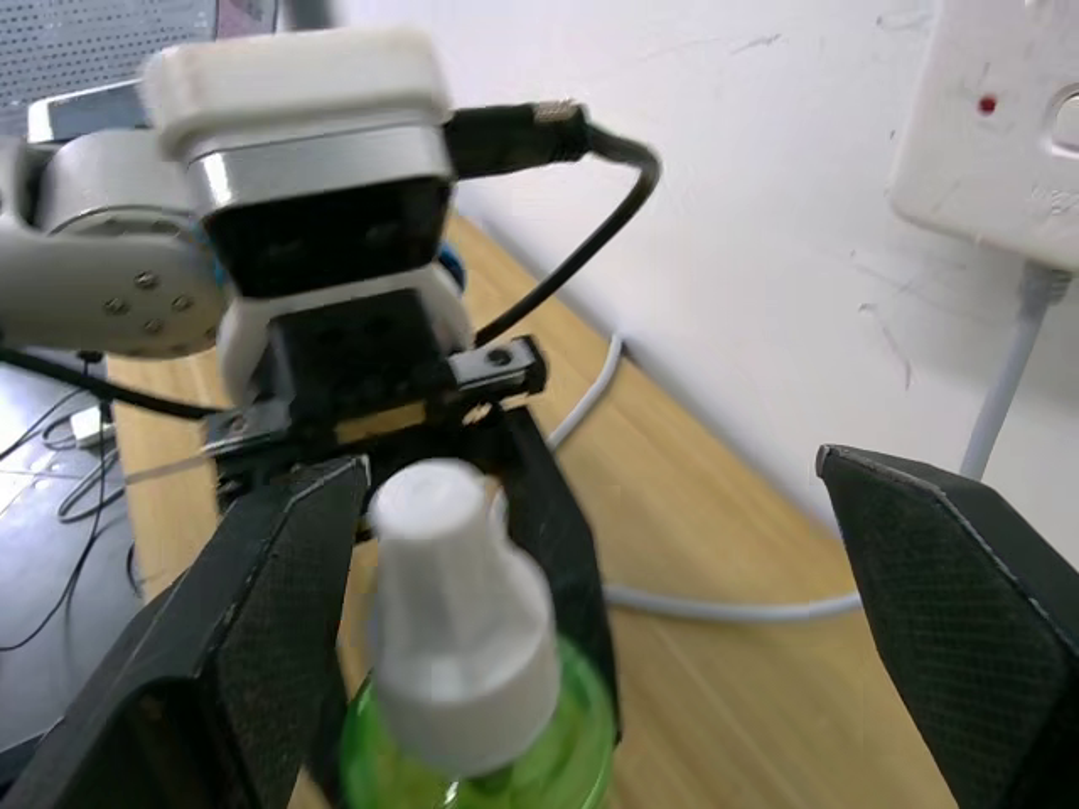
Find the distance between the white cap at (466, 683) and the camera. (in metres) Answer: It's roughly 0.089m from the lens.
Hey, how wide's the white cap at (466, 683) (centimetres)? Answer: About 2.5cm, judging by the image.
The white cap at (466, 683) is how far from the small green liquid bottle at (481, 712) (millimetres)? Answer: Roughly 5mm.
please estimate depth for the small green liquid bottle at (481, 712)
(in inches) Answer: I'd estimate 3.6in.
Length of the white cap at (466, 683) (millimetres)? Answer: It's 46mm long.
